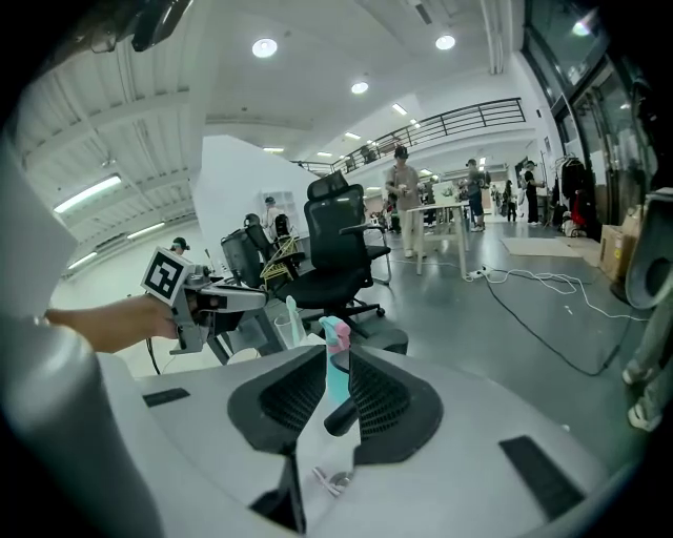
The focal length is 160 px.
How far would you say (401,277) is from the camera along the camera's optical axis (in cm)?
179.6

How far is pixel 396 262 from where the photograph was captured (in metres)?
2.32

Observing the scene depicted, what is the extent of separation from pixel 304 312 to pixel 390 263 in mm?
1467

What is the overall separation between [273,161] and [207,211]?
85.28 inches

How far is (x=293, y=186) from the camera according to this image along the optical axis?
12.530 ft

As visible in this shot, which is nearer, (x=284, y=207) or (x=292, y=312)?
(x=292, y=312)

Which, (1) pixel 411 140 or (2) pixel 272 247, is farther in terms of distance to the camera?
(1) pixel 411 140

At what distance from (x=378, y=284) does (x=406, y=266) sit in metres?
0.61

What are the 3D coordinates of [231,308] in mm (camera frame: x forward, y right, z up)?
(211, -160, -61)

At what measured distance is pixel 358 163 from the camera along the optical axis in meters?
5.80

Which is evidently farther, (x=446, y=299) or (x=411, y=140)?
(x=411, y=140)

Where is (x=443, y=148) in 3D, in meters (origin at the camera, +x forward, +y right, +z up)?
(3.523, 3.142, 3.563)

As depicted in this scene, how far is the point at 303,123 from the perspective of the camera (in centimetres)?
475.6

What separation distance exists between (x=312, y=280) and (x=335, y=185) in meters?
0.70

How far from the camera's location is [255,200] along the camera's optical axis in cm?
302.3

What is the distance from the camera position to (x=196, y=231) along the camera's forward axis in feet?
12.45

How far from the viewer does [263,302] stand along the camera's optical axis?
0.813 feet
